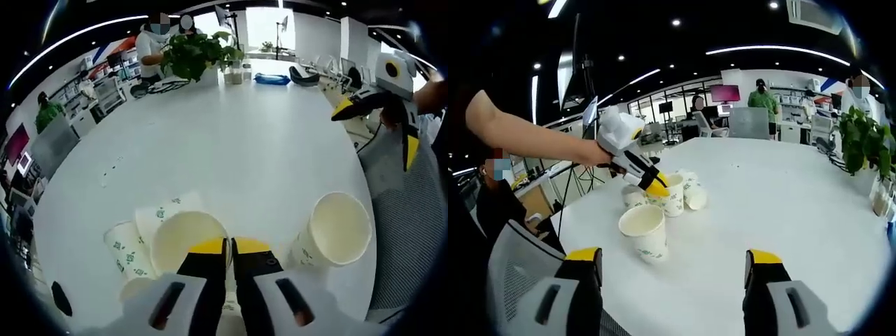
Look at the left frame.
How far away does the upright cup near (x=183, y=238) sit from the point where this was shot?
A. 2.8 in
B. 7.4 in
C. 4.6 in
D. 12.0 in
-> C
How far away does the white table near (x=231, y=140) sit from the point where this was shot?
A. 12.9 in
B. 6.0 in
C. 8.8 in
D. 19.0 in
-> A
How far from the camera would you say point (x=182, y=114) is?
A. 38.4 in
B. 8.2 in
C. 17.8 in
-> C
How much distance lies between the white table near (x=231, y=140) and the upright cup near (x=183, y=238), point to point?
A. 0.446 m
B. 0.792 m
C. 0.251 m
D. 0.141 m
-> C
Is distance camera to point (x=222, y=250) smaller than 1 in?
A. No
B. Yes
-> A
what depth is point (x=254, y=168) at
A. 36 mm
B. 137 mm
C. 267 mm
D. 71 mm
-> C
